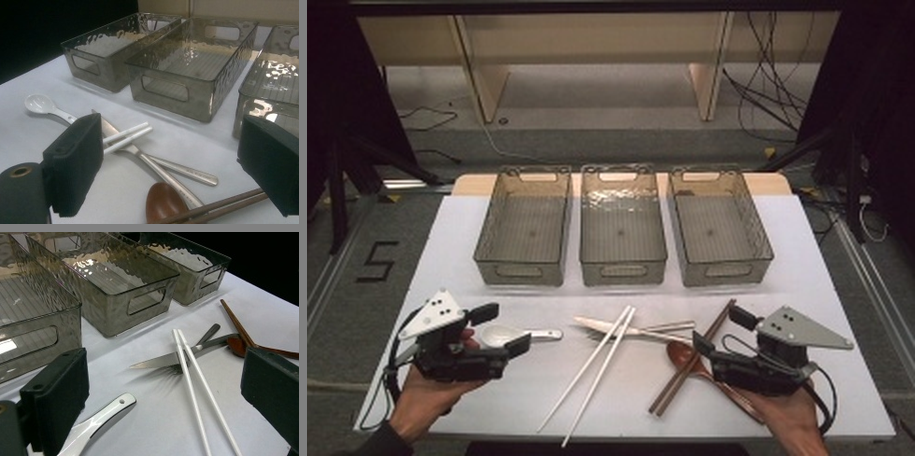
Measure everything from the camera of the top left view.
Question: camera to the brown spoon near <164, 203> distance pls
I need it in mm. Reply in plain English.
Answer: I'd say 204 millimeters.

Question: I'm wondering how far the brown spoon near <164, 203> is from the spot at <77, 99>. I need it in mm. Reply in plain English.
Answer: I'd say 281 millimeters.

Question: Please report the distance between the lens and the spot at <286, 186>. I need it in mm. Reply in plain English.
Answer: 66 millimeters from the camera.

Question: Depth estimate for the spot at <211, 119>, please. I need it in mm. Reply in plain English.
Answer: 308 millimeters.

Question: Which one is closer up, the spot at <263, 104> or the spot at <77, 99>? Reply in plain English.
Answer: The spot at <263, 104> is the nearer one.

